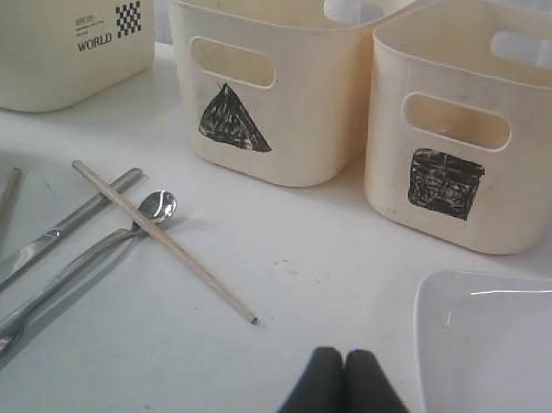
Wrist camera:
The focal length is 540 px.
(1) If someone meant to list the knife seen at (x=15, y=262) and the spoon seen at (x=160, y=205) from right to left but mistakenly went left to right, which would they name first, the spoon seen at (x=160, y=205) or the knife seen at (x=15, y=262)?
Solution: the knife
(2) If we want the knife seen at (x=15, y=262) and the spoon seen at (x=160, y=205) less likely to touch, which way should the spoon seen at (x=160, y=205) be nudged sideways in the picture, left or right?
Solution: right
